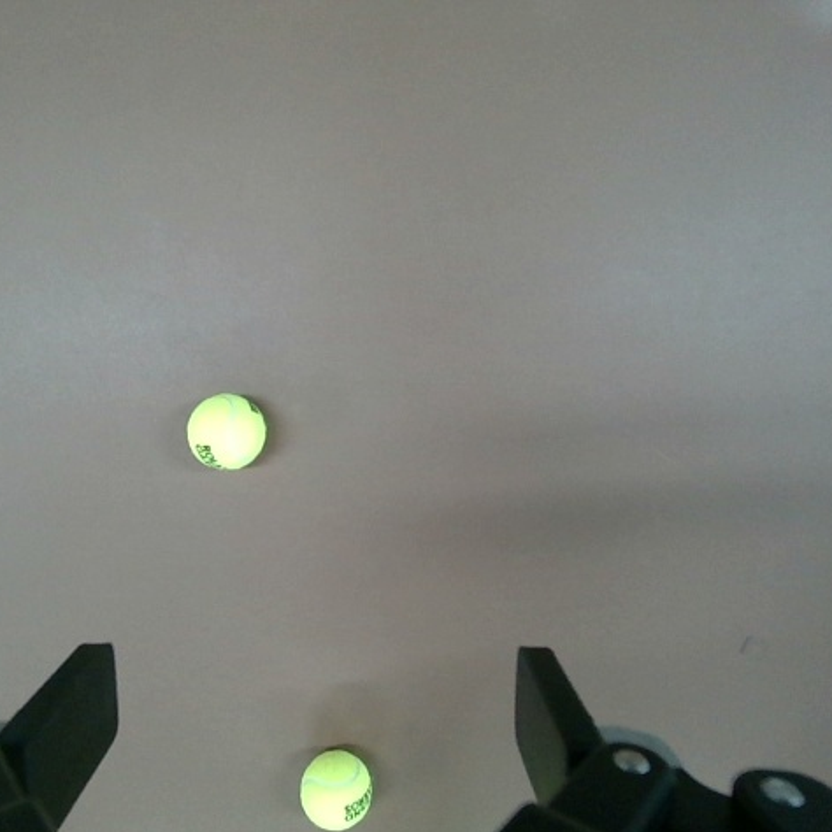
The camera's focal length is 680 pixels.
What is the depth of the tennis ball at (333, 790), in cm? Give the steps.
True size ≈ 6.5 cm
Opposite edges: (301, 790), (371, 790)
Size in the image = 371 - 301 = 70 px
Depth = focal length · true size / size in the image = 680 · 6.5 / 70 = 63.1 cm
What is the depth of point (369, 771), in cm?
67.9
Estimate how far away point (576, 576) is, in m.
0.660
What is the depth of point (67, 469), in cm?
64.4
